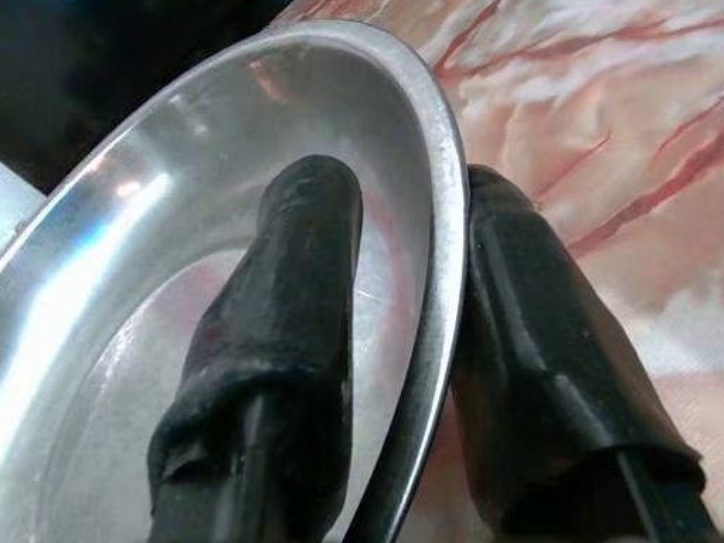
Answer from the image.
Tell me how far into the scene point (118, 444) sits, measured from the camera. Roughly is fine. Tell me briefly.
Point (118, 444) has a depth from the camera of 17cm.
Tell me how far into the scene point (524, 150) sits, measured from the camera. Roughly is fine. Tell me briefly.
Point (524, 150) has a depth from the camera of 21cm.
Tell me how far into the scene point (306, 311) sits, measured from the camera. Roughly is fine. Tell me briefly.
Point (306, 311) has a depth from the camera of 6cm.
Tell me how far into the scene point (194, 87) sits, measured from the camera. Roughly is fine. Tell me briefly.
Point (194, 87) has a depth from the camera of 18cm.
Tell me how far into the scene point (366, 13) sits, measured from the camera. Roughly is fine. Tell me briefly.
Point (366, 13) has a depth from the camera of 47cm.
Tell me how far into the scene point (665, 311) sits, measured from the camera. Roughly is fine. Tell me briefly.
Point (665, 311) has a depth from the camera of 13cm.
